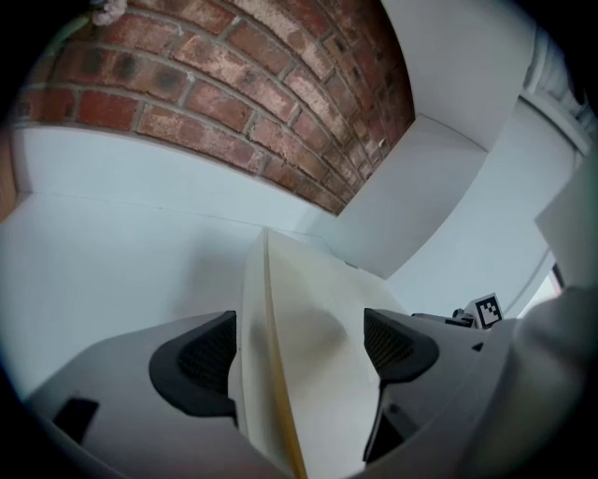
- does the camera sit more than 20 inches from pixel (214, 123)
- no
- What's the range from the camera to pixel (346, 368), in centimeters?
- In this image, the depth of pixel (346, 368) is roughly 8 centimeters.
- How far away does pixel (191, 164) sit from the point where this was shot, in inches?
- The z-distance from the camera to pixel (191, 164) is 6 inches.
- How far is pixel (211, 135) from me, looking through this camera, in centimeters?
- In camera coordinates, pixel (211, 135) has a depth of 18 centimeters.
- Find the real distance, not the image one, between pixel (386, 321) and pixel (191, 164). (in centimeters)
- In the real scene, pixel (386, 321) and pixel (191, 164) are separated by 26 centimeters, point to point.
